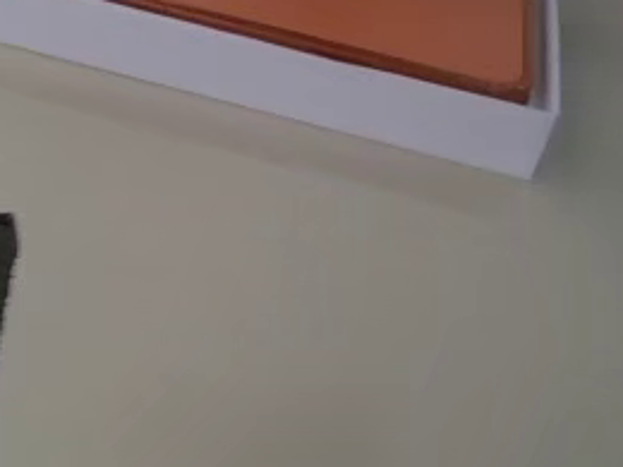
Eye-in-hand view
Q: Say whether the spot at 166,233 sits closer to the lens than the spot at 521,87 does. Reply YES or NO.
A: YES
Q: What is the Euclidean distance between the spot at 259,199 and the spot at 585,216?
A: 8.3 cm
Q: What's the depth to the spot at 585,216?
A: 24.4 cm
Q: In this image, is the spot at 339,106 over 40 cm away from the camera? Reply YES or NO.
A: NO
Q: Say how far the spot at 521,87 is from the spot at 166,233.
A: 10.1 cm
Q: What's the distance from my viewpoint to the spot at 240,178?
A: 23.1 cm
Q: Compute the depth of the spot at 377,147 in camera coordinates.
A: 25.1 cm
